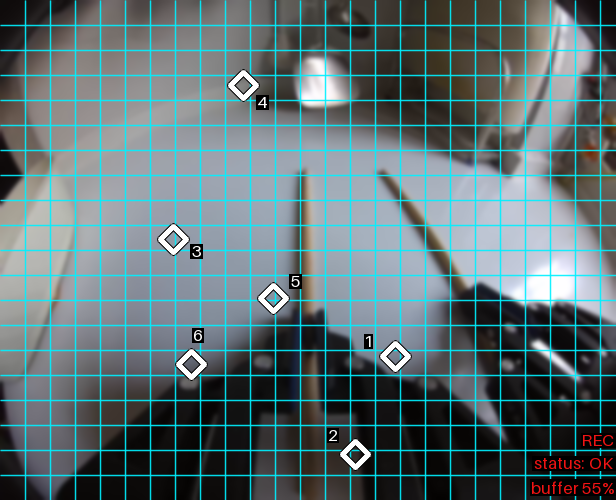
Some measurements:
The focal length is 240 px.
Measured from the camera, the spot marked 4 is 0.284 m away.
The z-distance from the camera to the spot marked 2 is 0.088 m.
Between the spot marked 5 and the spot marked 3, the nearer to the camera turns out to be the spot marked 5.
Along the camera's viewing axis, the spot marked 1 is 0.121 m out.
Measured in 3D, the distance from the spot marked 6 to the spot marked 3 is 0.097 m.
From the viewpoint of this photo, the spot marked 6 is 0.115 m away.
